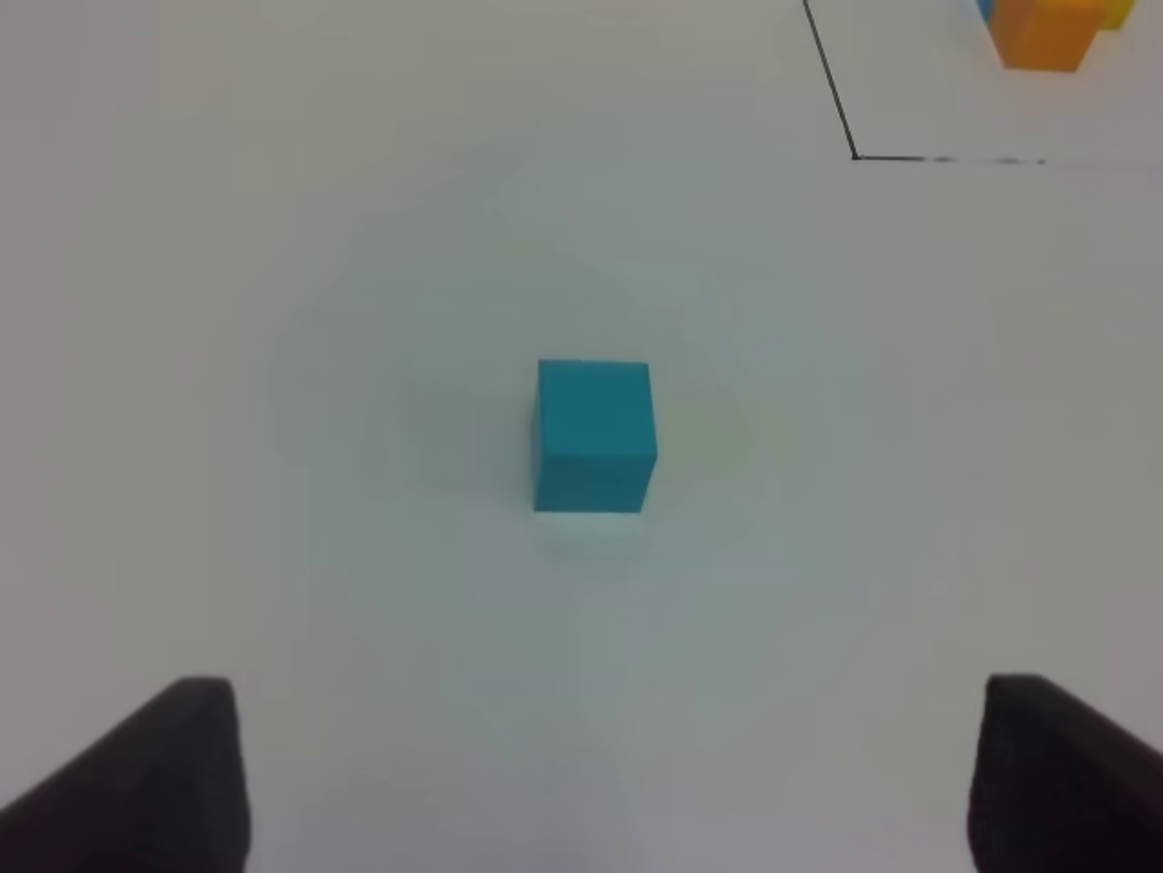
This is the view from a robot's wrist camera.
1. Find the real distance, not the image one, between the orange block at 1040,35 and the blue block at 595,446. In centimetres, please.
35.7 cm
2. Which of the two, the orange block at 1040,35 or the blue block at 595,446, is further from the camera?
The orange block
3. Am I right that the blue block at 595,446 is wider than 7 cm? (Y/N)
N
